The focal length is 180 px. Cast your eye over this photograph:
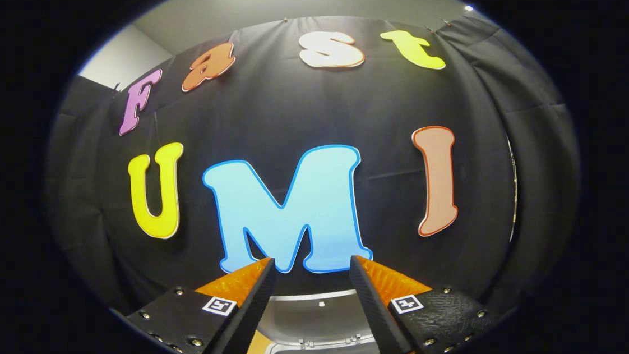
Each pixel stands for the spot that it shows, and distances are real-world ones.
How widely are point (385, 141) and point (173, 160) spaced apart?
51.1 centimetres

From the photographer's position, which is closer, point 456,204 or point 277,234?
point 277,234

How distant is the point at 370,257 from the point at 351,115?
0.338 metres

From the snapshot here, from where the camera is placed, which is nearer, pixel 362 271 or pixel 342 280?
pixel 362 271

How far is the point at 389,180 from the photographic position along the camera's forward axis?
13.42 inches

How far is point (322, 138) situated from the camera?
0.347 m

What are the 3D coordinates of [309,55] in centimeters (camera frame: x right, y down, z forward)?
(-1.1, -37.4, 37.6)

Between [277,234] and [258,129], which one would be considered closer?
[277,234]

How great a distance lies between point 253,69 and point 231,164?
299 millimetres

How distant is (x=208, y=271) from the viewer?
1.119 ft

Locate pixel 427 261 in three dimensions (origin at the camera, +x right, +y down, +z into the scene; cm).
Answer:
(30.9, 25.8, 36.1)

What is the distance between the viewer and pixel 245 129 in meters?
0.355

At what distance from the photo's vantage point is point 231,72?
378mm

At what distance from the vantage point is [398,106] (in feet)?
1.159

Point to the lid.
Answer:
[317, 313]

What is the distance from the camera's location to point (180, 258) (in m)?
0.344

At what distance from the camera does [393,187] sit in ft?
1.119

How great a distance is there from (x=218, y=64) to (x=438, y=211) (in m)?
0.770
